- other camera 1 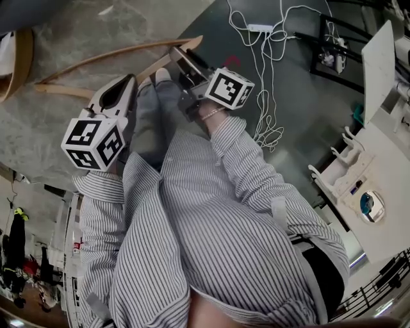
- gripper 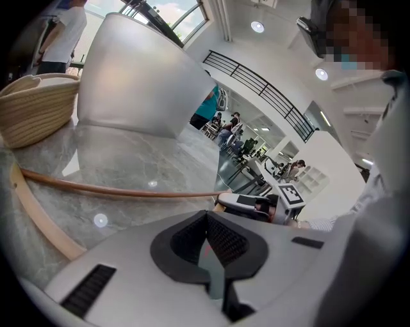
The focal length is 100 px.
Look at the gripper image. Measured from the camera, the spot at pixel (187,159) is 28.8 centimetres away.
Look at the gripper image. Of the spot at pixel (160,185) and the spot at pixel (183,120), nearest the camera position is the spot at pixel (160,185).
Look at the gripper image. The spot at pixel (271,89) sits 305.3 centimetres from the camera.
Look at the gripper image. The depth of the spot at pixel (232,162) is 374.3 centimetres.
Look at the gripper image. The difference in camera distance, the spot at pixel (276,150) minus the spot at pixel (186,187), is 356.8 centimetres.
